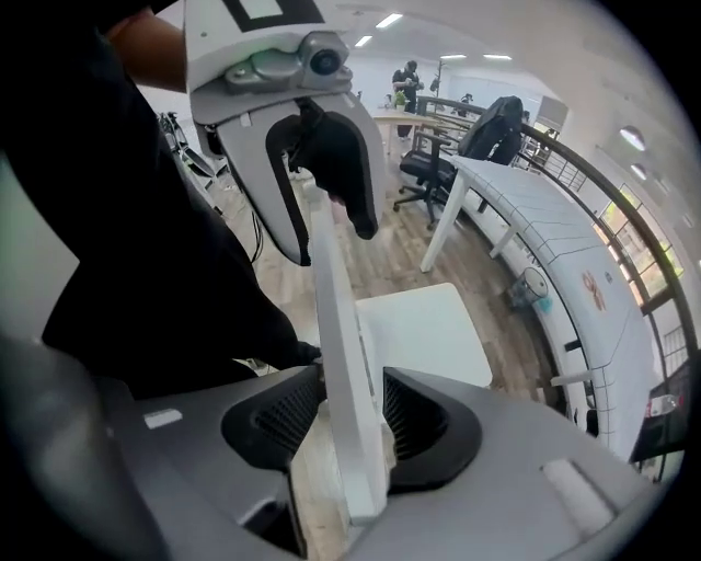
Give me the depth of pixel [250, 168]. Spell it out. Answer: Seven centimetres
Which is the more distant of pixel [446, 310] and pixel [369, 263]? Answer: Pixel [369, 263]
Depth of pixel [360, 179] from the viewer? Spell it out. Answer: Ten centimetres
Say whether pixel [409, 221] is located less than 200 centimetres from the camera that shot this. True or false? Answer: True
